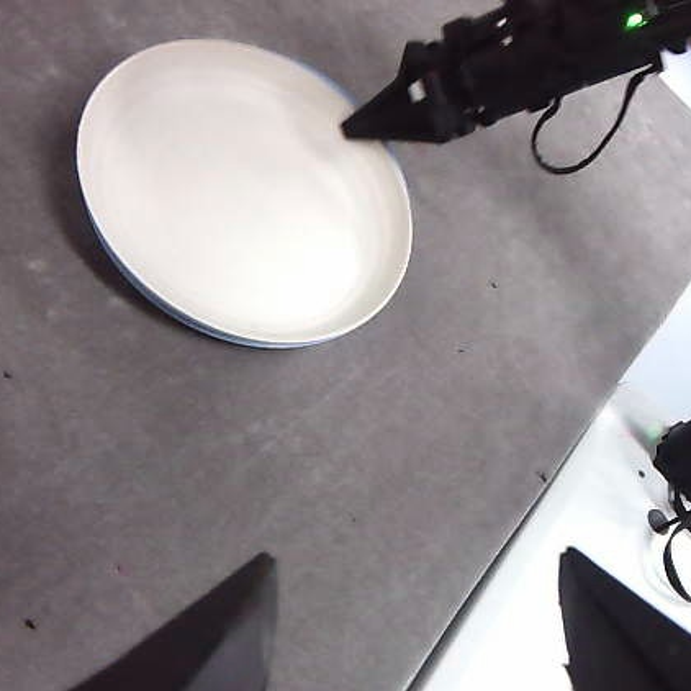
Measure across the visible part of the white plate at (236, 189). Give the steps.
Physical span ≈ 21.8 cm
Edges: (139, 52), (344, 334)
Span in pixels = sqrt((344 - 139)^2 + (334 - 52)^2) = 349 px
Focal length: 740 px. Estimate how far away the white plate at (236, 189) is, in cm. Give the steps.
Depth = focal length * physical span / span in pixels = 740 * 21.8 / 349 = 46.2 cm
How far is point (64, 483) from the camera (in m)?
0.357
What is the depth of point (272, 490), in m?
0.412
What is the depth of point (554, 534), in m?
0.501
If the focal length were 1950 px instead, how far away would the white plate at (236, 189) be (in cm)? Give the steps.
Depth = focal length * physical span / span in pixels = 1950 * 21.8 / 349 = 121.8 cm
